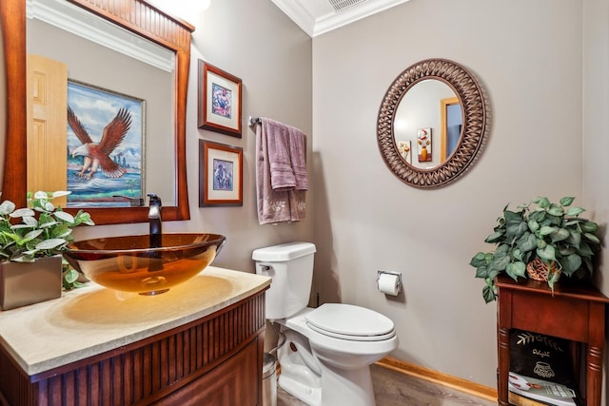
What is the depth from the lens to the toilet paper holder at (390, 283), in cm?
186.2
